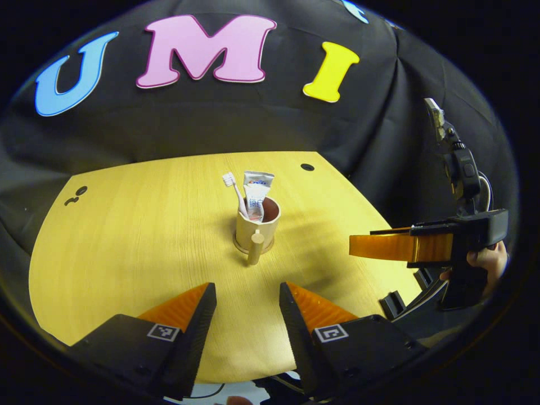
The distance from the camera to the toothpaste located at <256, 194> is 30.8 centimeters.
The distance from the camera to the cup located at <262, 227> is 29.9 centimeters.
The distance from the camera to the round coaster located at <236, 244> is 35.3 centimeters.
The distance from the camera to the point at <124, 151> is 44.1 centimeters.
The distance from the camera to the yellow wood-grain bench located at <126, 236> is 30.0 centimeters.
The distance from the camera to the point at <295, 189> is 53.6 centimeters.
